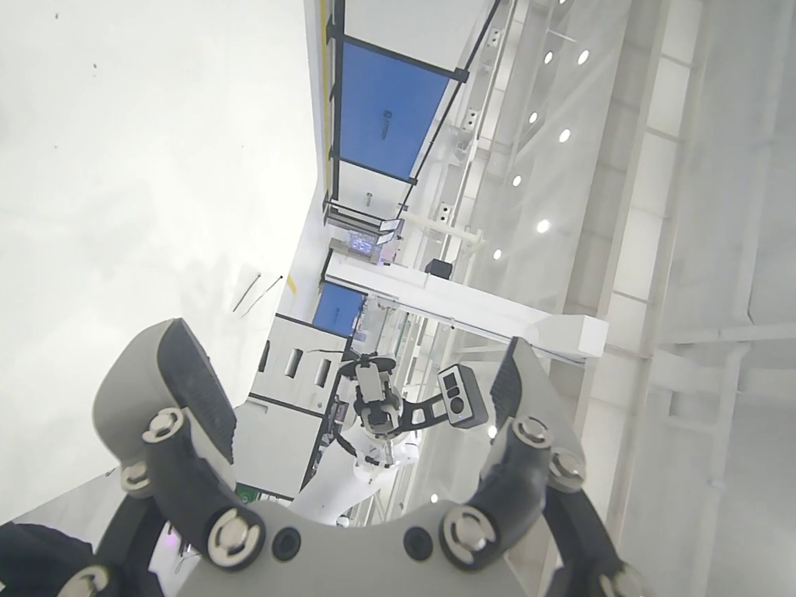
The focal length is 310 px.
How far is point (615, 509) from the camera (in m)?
2.735
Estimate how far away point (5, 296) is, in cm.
15.7
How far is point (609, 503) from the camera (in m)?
2.768
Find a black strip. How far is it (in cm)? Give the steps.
Location: (460, 74)
Edges: (342, 34), (466, 77)
Size in pixels = sqrt((466 - 342)^2 + (77 - 34)^2) = 131 px
True size: about 83.8 cm
Distance = focal length * true size / size in pixels = 310 * 83.8 / 131 = 198.3 cm
